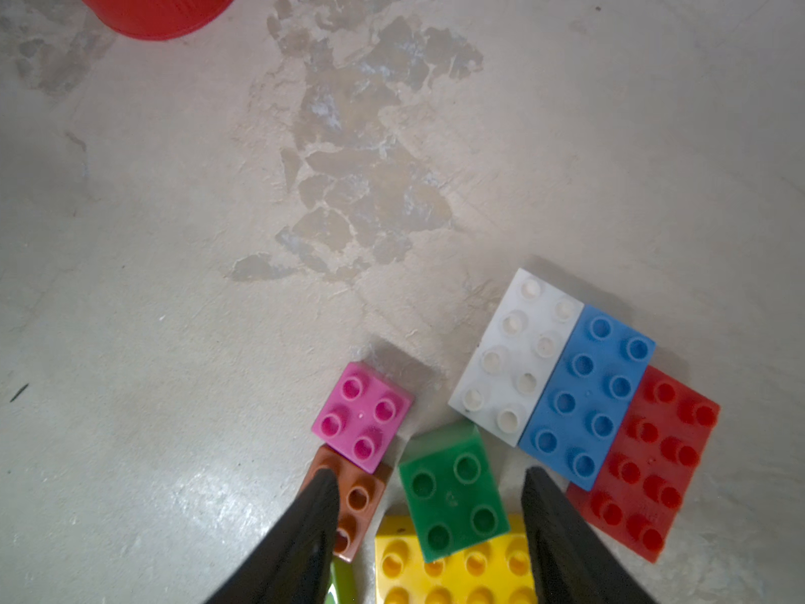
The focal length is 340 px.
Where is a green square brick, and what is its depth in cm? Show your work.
Position in the image: (457, 512)
Edge pixels: (408, 503), (492, 476)
Span in pixels = sqrt((492 - 408)^2 + (503 - 476)^2) = 88 px
True span: about 3.1 cm
Distance from the camera = focal length * true span / span in pixels = 340 * 3.1 / 88 = 12.0 cm
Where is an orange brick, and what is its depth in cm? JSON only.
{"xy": [360, 485], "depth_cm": 13.6}
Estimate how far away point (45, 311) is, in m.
0.180
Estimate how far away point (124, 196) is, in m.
0.188
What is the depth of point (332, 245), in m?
0.178
